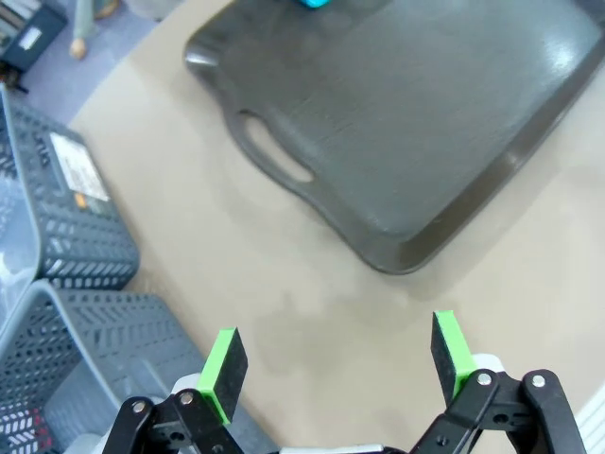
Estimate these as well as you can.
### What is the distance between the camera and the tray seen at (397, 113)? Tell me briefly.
Along the camera's viewing axis, the tray seen at (397, 113) is 25.7 centimeters out.

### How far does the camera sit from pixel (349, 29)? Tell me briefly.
The distance from the camera to pixel (349, 29) is 27.1 centimeters.

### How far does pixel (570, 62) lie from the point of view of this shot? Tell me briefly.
The z-distance from the camera to pixel (570, 62) is 22.6 centimeters.

